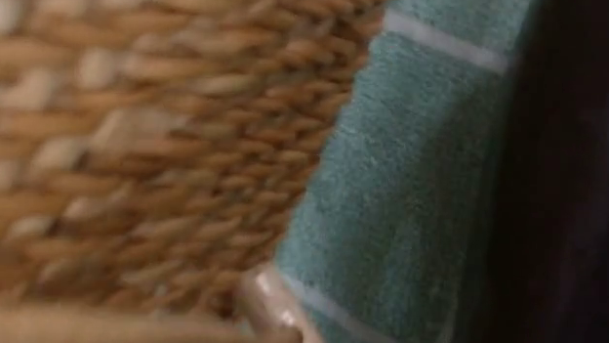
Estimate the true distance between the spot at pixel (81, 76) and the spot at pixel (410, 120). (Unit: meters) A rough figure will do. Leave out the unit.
0.08
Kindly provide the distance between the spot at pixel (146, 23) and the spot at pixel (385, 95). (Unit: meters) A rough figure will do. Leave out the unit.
0.08
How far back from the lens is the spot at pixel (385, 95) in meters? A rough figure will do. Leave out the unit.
0.15
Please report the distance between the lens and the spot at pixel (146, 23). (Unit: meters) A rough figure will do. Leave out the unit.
0.08
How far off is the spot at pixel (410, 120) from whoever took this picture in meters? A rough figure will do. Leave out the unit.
0.15
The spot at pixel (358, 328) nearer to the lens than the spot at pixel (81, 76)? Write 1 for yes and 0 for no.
0
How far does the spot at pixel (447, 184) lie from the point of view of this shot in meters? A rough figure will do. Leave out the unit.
0.15
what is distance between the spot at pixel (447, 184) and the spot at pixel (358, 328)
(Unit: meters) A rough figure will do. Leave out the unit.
0.03
